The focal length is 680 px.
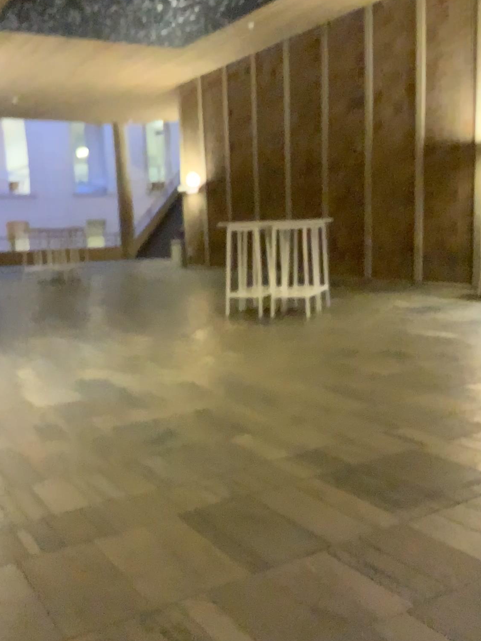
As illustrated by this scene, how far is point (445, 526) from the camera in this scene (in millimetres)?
2661

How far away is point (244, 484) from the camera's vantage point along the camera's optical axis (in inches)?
124

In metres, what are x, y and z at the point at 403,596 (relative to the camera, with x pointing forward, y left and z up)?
(2.18, -0.52, -0.88)

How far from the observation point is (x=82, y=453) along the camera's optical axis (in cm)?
367

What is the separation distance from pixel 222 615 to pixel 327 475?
124 cm

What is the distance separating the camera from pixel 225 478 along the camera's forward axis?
325 centimetres

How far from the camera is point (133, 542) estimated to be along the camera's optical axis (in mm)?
2603

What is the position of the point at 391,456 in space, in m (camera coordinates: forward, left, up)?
(3.44, -0.76, -0.68)

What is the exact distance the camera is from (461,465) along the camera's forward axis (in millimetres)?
3274

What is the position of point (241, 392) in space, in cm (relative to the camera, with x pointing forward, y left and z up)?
(477, -1, -50)

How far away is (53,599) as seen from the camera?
221cm

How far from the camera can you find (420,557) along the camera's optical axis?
2.42 meters

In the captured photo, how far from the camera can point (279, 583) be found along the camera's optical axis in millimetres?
2273
